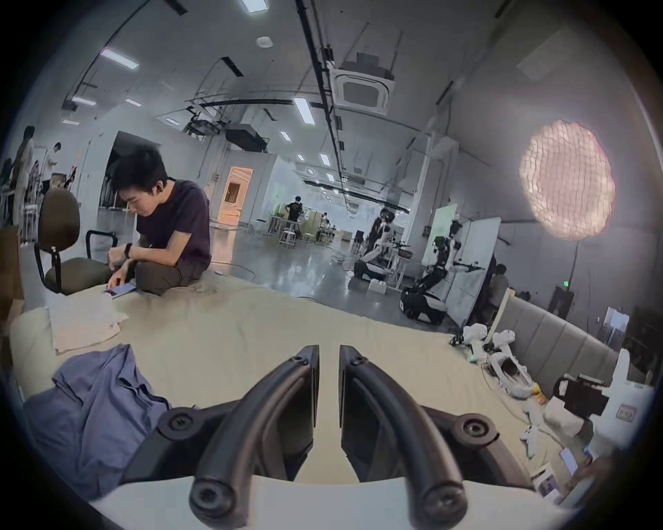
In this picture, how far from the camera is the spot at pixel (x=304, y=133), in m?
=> ~5.927 m
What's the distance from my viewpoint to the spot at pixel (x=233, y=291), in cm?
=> ~83.8 cm
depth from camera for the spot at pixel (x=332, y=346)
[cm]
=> ~65.6 cm
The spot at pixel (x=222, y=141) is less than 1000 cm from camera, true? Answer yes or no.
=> yes
